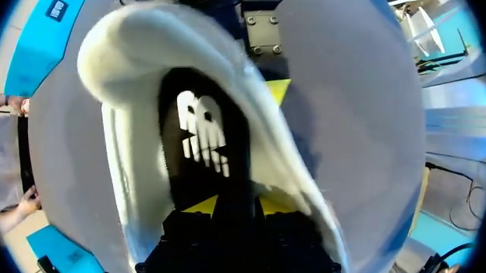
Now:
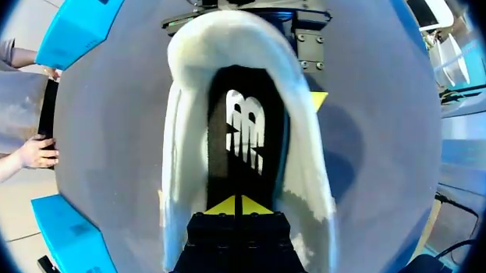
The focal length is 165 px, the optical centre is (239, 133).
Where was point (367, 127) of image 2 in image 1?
[341, 109]
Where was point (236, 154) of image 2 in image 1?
[197, 159]
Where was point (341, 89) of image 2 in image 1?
[307, 72]
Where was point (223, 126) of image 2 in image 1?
[178, 133]
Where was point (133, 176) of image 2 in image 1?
[109, 196]
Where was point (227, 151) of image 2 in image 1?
[186, 159]
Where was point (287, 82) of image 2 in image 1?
[228, 76]
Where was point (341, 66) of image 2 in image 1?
[305, 47]
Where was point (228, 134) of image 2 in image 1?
[185, 140]
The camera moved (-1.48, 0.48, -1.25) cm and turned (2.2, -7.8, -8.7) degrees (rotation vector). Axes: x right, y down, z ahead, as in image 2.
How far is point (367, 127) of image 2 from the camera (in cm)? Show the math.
Same point in image 1: (341, 109)
Lens distortion: too large to triangulate
Depth by eye ≈ 14.2 cm
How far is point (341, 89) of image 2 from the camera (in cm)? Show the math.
Same point in image 1: (307, 72)
Lens distortion: too large to triangulate
Depth by eye ≈ 14.9 cm
